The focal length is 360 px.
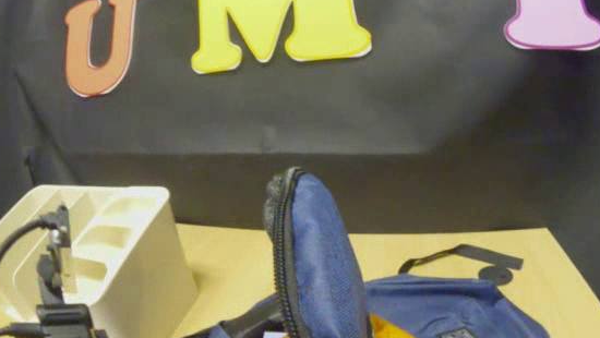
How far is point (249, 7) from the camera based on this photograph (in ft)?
1.883

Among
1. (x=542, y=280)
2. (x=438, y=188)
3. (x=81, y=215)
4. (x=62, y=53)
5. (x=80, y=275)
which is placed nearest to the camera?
(x=80, y=275)

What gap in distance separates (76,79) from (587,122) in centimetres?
112.3

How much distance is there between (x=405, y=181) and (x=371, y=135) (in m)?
0.101

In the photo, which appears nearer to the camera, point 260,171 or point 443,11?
point 443,11

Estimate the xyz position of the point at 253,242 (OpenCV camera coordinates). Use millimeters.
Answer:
(-86, 149, 637)

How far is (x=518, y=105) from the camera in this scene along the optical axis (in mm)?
447

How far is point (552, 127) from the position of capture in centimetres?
43.8

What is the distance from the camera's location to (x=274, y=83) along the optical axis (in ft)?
1.940

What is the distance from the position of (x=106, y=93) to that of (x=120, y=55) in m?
0.110

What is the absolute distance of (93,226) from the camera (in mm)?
402

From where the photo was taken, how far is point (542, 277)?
1.337ft

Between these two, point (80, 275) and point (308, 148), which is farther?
point (308, 148)

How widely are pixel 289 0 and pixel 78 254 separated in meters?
0.529

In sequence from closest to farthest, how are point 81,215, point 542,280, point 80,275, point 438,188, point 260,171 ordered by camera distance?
point 80,275 < point 542,280 < point 81,215 < point 438,188 < point 260,171

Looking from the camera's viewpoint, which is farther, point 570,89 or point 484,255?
point 484,255

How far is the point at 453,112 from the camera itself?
19.21 inches

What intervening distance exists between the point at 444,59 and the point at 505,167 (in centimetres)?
21.2

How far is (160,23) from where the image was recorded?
0.653 meters

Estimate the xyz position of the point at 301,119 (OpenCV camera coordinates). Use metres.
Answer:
(0.002, -0.094, 0.586)

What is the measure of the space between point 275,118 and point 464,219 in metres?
0.378

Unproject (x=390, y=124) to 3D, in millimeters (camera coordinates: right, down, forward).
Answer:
(137, -79, 532)

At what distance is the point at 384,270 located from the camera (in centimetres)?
51.1
